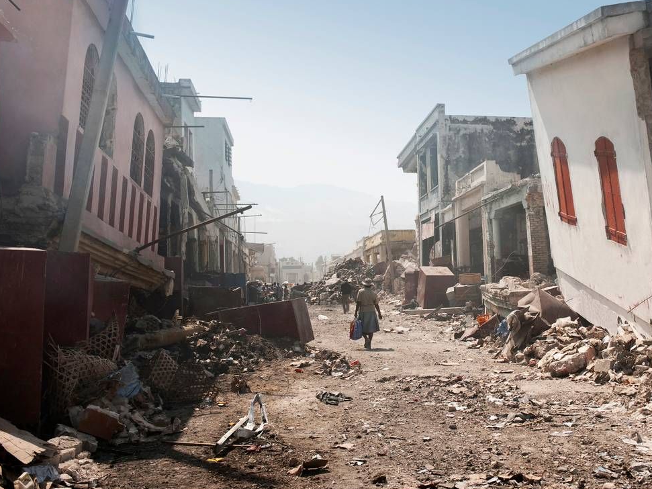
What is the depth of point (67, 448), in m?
4.43
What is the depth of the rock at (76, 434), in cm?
473.0
